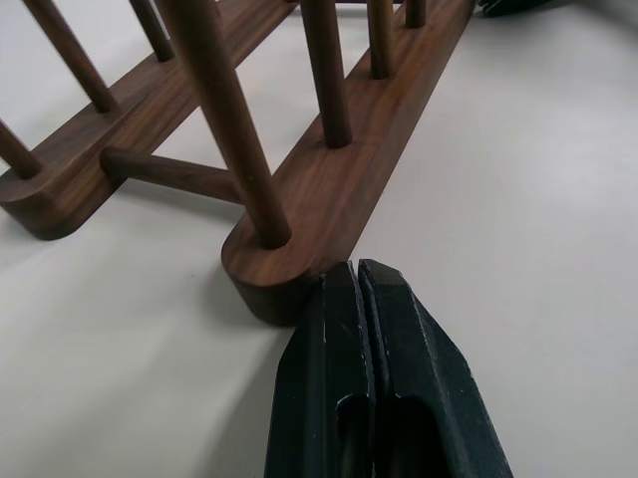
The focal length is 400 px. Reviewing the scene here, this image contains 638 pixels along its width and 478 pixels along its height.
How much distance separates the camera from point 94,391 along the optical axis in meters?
0.10

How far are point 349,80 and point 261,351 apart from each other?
9.3 centimetres

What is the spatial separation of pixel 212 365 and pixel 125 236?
6.1 centimetres

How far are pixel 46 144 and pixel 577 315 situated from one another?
0.18 meters

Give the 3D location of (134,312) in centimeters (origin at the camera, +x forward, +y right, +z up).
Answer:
(11.0, -5.2, -2.1)

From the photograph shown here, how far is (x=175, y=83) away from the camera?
16.5 cm

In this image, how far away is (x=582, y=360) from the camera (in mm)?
84

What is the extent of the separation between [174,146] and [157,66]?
42mm

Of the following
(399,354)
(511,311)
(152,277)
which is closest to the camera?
(399,354)

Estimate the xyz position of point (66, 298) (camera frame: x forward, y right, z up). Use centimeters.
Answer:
(11.7, -7.6, -1.8)

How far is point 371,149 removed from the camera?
110 millimetres

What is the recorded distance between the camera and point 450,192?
12.1 cm

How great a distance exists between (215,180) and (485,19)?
0.499 ft

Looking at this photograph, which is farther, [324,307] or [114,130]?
[114,130]

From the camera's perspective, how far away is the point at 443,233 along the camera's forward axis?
0.365ft

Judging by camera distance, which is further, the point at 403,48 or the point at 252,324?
the point at 403,48

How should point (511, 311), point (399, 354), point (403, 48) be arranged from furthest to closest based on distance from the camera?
1. point (403, 48)
2. point (511, 311)
3. point (399, 354)

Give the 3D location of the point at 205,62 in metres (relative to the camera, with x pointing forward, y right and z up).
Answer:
(0.062, -0.018, 0.028)

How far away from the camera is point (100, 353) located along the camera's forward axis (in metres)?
0.10

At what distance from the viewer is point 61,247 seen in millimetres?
133

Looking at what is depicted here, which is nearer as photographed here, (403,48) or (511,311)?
(511,311)

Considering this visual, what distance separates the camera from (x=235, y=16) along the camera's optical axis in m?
0.19

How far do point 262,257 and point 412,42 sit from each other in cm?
10.6
